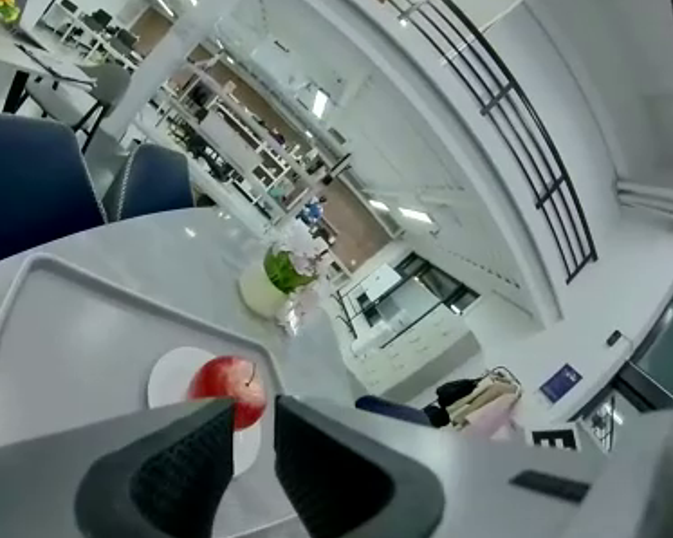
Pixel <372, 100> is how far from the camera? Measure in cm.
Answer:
336.7
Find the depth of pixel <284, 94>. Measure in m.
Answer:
2.333
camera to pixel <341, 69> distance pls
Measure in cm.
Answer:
321.4
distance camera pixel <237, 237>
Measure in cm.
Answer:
83.7
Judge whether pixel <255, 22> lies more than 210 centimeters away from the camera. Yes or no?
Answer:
yes
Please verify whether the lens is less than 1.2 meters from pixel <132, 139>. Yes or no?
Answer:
no
